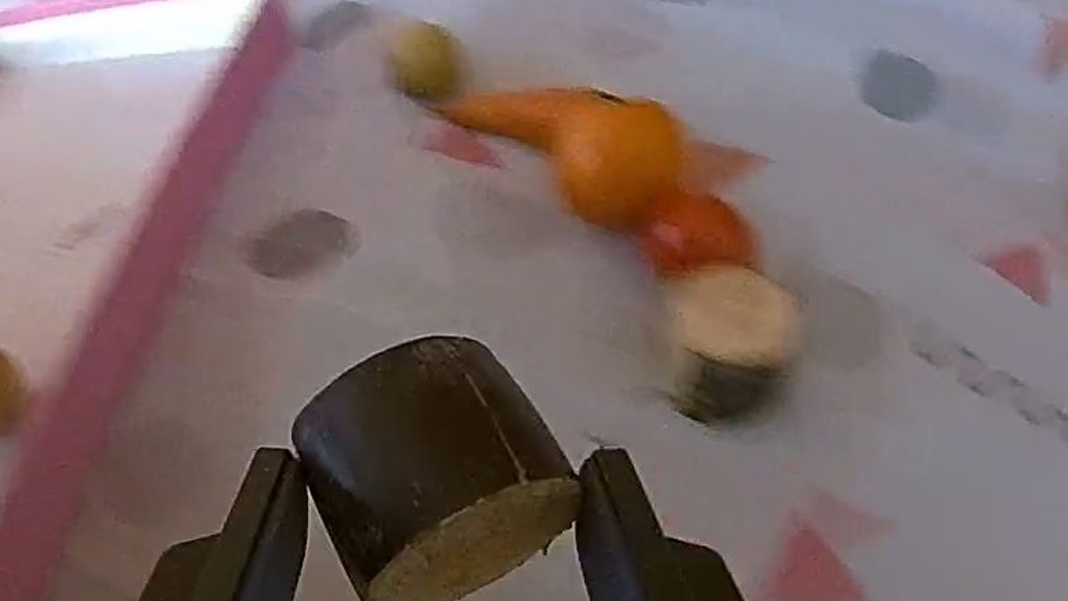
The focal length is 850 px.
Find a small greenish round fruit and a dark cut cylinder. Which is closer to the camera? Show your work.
Small greenish round fruit: pixel (423, 58), depth ~ 28.4 cm
Dark cut cylinder: pixel (438, 474), depth ~ 10.2 cm
Comparison: 10.2 < 28.4
Answer: dark cut cylinder
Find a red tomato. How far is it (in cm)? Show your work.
Pixel: (697, 231)
Edge pixels: (639, 240), (747, 225)
Span in the image = sqrt((747 - 639)**2 + (240 - 225)**2) = 109 px
True span ~ 2.9 cm
Depth = focal length * true span / span in the image = 850 * 2.9 / 109 = 22.6 cm
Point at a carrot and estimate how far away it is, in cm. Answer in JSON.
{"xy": [513, 111], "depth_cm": 26.8}
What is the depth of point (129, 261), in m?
0.22
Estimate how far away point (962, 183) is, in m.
0.24
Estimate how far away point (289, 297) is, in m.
0.24
